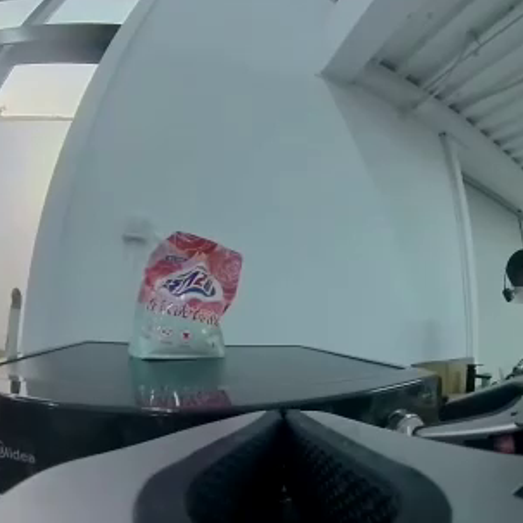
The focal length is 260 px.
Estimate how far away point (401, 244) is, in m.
1.42
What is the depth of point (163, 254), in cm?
50.9
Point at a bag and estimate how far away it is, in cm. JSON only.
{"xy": [189, 283], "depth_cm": 49.8}
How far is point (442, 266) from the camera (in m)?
1.57
